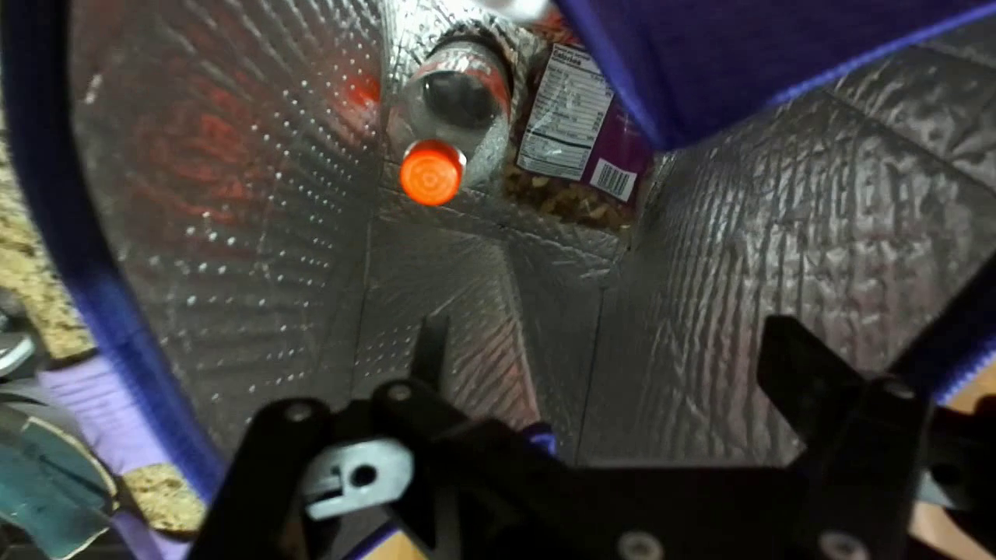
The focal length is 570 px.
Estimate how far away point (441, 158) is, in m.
0.281
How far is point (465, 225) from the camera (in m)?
0.504
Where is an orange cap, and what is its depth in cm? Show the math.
Location: (433, 160)
Opposite edges: (421, 204), (440, 142)
Size in the image = √((440 - 421)² + (204 - 142)²) = 65 px
Physical size ≈ 3.2 cm
Distance from the camera = focal length × physical size / size in the image = 570 × 3.2 / 65 = 28.1 cm
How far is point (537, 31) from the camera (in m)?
0.426
